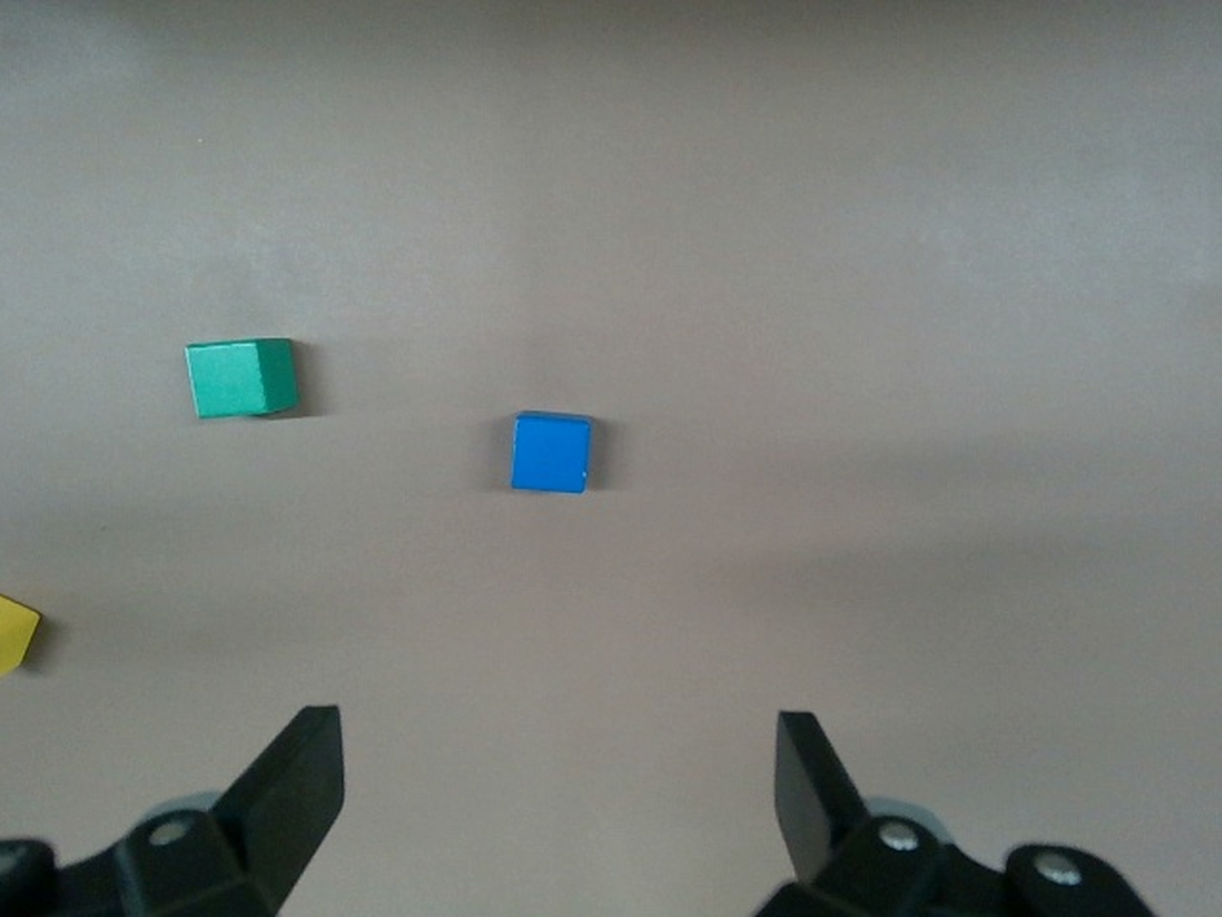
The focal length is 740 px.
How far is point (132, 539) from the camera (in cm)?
55.8
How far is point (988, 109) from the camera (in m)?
0.508
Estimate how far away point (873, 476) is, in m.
0.551
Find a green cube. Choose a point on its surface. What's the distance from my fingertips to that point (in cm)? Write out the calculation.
Where the fingertips would meet: pixel (567, 730), depth: about 16.4 cm
Green cube: pixel (239, 377), depth: about 49.1 cm
Ahead = object depth - fingertip depth = 49.1 - 16.4 = 32.7 cm
Right of the fingertips: about -24.0 cm
Down from the fingertips: about -11.6 cm
Straight-line distance = sqrt(ahead^2 + right^2 + down^2) = sqrt(32.7^2 + (-24.0)^2 + (-11.6)^2) = 42.2 cm
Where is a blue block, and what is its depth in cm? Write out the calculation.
Pixel: (548, 440)
Edges: (548, 489), (555, 413)
Span in pixels = sqrt((555 - 548)^2 + (489 - 413)^2) = 76 px
Physical span: about 5.1 cm
Depth = focal length * physical span / span in pixels = 740 * 5.1 / 76 = 49.7 cm
